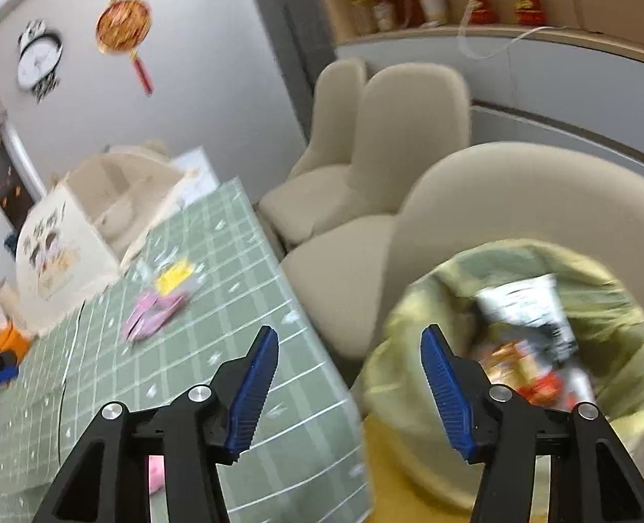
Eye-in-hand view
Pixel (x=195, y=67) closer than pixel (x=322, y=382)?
no

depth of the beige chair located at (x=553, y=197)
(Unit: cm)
22.4

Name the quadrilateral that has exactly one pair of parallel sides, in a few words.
A trapezoid (trapezium)

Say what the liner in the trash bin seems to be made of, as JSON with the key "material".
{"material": "thin plastic"}

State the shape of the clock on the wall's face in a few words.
Round

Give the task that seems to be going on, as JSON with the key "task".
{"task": "clearing rubbish from the table into the bin"}

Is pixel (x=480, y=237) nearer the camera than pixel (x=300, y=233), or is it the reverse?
pixel (x=480, y=237)

